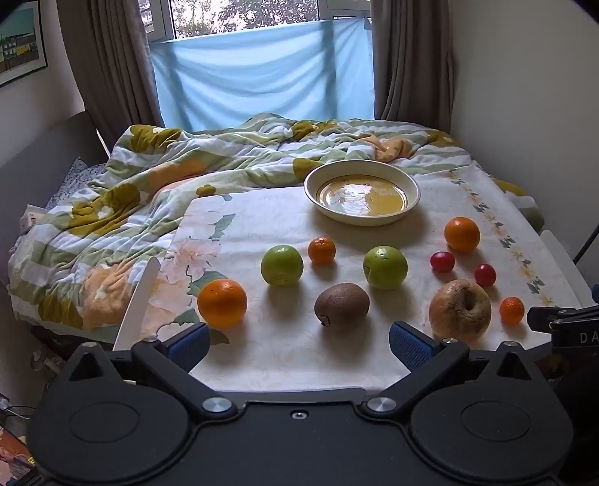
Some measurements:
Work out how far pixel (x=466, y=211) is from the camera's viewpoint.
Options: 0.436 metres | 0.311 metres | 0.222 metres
0.436 metres

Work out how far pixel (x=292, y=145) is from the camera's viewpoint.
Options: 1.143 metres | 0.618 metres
1.143 metres

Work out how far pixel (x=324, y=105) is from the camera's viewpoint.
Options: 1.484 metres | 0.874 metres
1.484 metres

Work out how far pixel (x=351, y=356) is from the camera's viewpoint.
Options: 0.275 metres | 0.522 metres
0.275 metres

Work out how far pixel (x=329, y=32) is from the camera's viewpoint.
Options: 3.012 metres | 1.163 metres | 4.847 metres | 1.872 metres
1.163 metres

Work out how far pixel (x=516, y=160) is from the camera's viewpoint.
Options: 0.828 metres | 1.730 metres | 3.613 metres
0.828 metres

